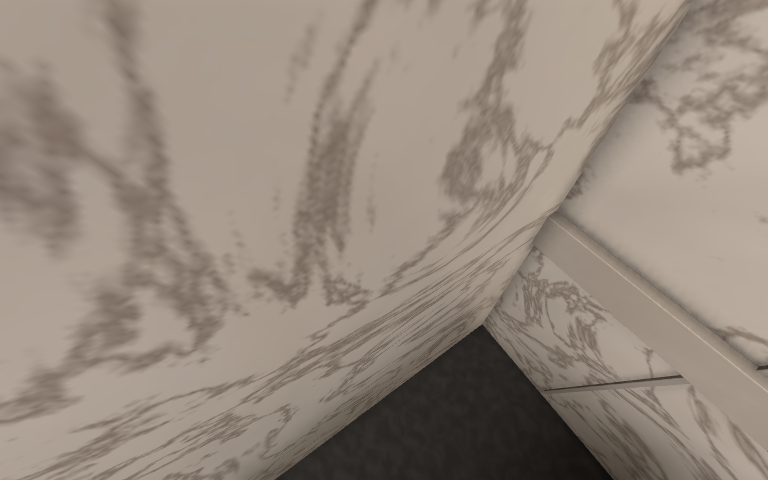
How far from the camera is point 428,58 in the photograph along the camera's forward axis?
14.1 cm

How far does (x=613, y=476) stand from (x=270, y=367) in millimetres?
1284

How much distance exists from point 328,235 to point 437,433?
1.201 metres

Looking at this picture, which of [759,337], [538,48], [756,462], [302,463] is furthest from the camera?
[302,463]

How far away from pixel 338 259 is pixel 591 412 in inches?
40.03

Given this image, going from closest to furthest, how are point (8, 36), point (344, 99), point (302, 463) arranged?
point (8, 36)
point (344, 99)
point (302, 463)

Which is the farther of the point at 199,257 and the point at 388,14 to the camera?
the point at 199,257

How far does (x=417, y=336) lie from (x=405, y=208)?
1.576ft

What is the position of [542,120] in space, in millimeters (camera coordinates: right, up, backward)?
(139, 105, -250)

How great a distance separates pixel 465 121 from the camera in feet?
0.628

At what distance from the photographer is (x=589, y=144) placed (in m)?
0.363

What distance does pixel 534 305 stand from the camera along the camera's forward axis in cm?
78.0

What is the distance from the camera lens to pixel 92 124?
90 mm

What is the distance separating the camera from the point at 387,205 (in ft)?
0.692

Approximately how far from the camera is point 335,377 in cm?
49.1

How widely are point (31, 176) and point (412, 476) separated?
4.351 feet

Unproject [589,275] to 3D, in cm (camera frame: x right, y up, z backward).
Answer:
(36.5, -6.3, -50.6)

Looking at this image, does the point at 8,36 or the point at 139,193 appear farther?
the point at 139,193

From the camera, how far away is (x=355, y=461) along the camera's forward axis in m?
1.095

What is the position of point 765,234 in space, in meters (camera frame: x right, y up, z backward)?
(0.392, 0.006, -0.292)

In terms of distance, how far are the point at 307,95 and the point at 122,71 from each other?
0.059 m

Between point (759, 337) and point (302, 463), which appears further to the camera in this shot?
point (302, 463)

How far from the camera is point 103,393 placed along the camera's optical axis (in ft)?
0.604
